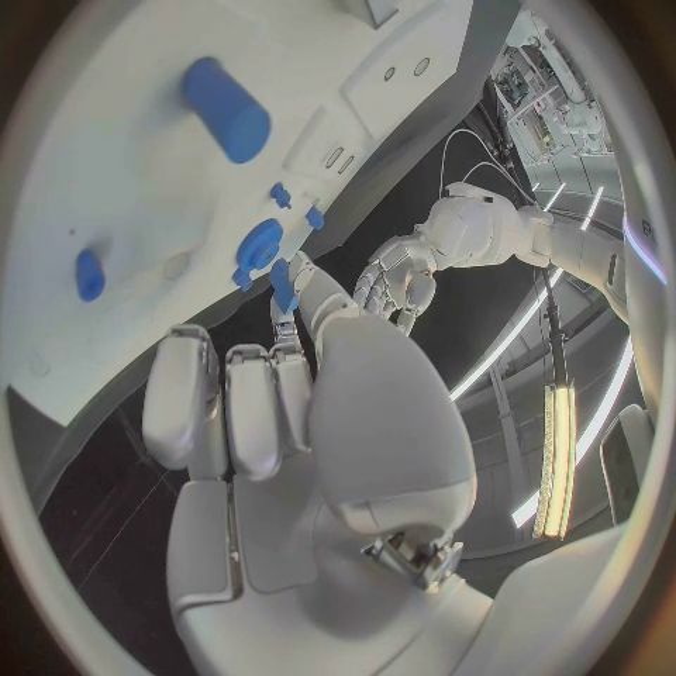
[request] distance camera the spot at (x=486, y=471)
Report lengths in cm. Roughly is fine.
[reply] 191
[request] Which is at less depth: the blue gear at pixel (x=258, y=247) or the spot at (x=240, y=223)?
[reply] spot at (x=240, y=223)
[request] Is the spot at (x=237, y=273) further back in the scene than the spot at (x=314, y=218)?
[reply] Nope.
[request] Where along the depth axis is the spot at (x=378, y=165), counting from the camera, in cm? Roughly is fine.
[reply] 29
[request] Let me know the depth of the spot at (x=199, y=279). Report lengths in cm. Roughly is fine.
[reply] 16
